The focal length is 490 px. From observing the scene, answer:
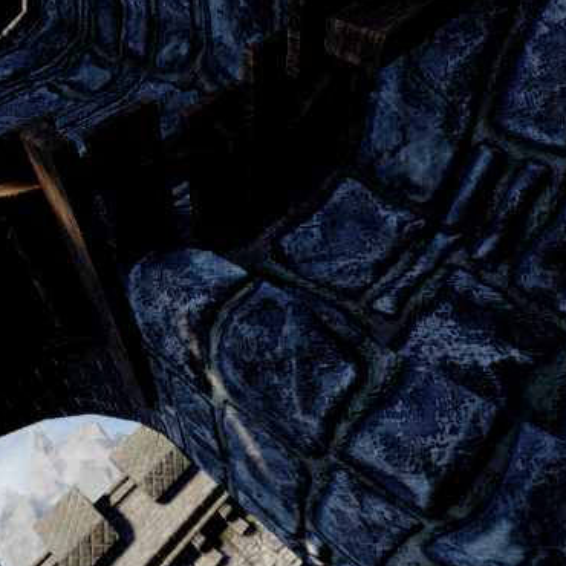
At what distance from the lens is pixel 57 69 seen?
3.89 meters

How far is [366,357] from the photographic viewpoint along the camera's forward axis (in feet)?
6.45

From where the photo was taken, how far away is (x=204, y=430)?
3.06 meters

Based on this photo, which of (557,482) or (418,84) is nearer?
(557,482)

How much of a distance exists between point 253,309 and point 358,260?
2.62 feet

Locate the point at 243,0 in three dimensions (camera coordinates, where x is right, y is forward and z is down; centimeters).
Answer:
(-25, 297, -164)

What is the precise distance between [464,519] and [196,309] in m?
1.29

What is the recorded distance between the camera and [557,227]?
253 centimetres

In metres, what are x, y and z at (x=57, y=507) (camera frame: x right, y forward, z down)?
(-5.77, 11.64, 5.73)

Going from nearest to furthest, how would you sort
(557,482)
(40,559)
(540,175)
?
(557,482) → (540,175) → (40,559)

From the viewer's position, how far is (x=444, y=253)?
2.68 meters

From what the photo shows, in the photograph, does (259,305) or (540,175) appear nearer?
(259,305)

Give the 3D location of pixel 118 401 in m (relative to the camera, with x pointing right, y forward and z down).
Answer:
(-1.35, 3.83, 0.98)

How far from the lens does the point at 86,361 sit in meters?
3.40

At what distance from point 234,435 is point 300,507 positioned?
21.4 inches

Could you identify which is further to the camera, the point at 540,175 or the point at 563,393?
the point at 540,175

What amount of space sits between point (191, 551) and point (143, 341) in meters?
11.5

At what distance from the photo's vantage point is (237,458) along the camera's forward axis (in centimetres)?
293

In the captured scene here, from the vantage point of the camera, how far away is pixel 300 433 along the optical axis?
6.76 feet

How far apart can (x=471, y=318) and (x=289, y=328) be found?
3.13ft

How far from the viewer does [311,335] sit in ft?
6.62

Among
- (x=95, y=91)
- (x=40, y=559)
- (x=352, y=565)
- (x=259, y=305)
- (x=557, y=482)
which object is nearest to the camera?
(x=557, y=482)

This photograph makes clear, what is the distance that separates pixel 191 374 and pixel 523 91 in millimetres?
2044
